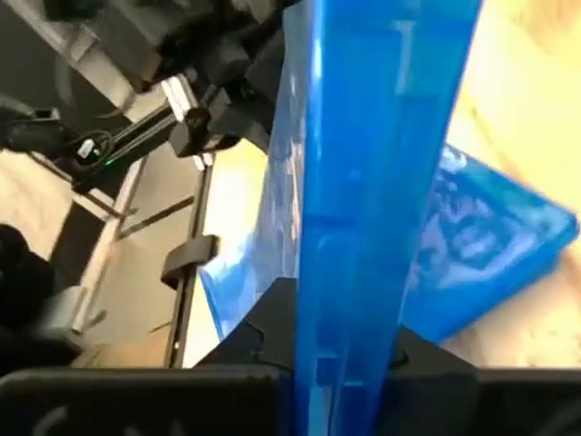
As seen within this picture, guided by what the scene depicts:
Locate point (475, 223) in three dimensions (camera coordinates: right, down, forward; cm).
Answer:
(8.5, 0.3, 18.7)

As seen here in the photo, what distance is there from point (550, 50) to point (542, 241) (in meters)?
0.157

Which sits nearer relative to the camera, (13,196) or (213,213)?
(213,213)

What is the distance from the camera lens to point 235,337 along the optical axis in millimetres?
68

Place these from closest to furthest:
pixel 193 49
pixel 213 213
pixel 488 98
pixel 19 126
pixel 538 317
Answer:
pixel 538 317 < pixel 193 49 < pixel 488 98 < pixel 213 213 < pixel 19 126

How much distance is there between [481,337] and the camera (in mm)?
179

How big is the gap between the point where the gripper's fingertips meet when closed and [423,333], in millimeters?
90

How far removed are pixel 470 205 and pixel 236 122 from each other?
5.32 inches

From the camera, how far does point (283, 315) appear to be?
0.077 meters

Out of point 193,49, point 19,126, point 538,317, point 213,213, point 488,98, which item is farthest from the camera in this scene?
point 19,126

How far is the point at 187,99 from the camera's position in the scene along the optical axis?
9.78 inches

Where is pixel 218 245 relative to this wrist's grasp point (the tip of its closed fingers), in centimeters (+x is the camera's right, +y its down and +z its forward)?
(-6.3, 0.4, 20.9)

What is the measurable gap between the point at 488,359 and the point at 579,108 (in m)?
0.148

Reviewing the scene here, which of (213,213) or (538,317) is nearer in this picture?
(538,317)

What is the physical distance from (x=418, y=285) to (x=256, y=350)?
13.9 cm

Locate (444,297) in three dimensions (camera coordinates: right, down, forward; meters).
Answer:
(0.068, 0.035, 0.177)

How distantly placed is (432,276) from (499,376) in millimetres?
155

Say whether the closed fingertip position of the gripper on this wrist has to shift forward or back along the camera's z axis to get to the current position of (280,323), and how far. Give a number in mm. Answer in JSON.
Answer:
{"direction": "back", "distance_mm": 36}

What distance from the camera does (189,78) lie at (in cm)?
23.5

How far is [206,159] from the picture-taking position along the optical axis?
408mm

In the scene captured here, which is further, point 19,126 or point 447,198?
point 19,126

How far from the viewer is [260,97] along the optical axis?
228 millimetres

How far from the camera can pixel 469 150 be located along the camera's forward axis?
9.57 inches

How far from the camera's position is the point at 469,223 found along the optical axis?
0.617 ft

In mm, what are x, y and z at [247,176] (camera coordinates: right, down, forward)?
(-40, -38, 355)

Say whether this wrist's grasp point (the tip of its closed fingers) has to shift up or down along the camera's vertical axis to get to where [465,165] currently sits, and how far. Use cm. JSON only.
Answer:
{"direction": "up", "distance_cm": 4.6}

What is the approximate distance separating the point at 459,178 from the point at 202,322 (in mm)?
190
